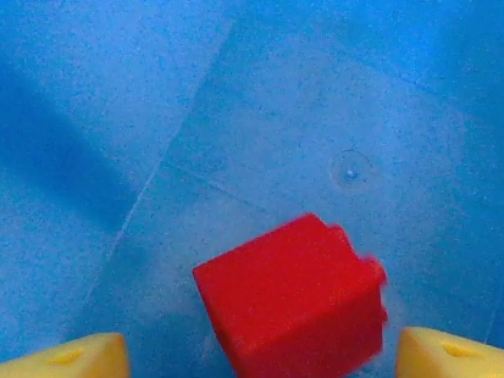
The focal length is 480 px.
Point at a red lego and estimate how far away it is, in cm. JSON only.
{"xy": [293, 300], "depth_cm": 11.2}
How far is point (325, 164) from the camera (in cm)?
17.0
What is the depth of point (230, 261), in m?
0.12
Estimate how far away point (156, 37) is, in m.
0.12
